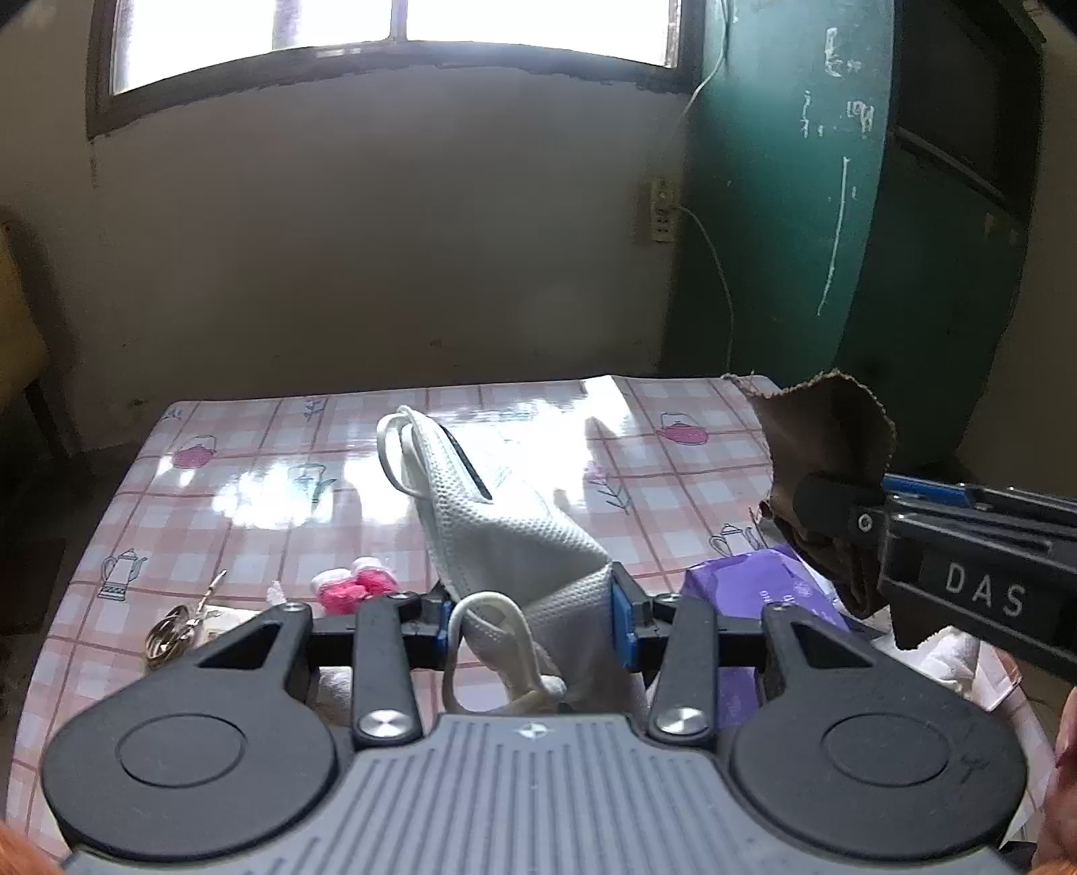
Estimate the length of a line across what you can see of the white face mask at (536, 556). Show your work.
Actual size: about 3.9 cm
Edge pixels: (442, 582), (596, 541)
Size in the image = sqrt((596 - 442)^2 + (582 - 541)^2) = 159 px
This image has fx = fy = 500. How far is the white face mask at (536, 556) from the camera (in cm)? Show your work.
Depth = focal length * actual size / size in the image = 500 * 3.9 / 159 = 12.3 cm
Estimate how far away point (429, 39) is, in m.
0.705
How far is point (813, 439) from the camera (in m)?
0.131
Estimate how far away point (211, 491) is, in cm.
41.2
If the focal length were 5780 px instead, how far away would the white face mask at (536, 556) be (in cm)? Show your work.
Depth = focal length * actual size / size in the image = 5780 * 3.9 / 159 = 141.8 cm
